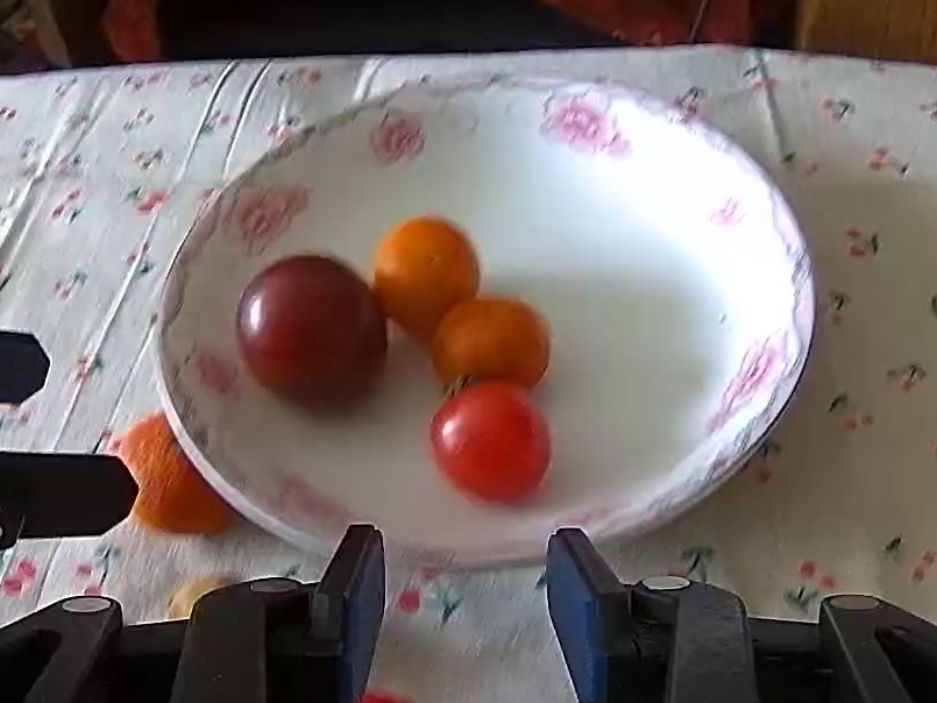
(1) Suppose the red tomato at <490, 441> was accidentally set down in the dark red plum's spot. To return it, should it go right or left in this view?
Solution: Right
(2) With x increasing toward the image's left edge, which of the dark red plum or the red tomato at <490, 441> has the larger x?
Solution: The dark red plum
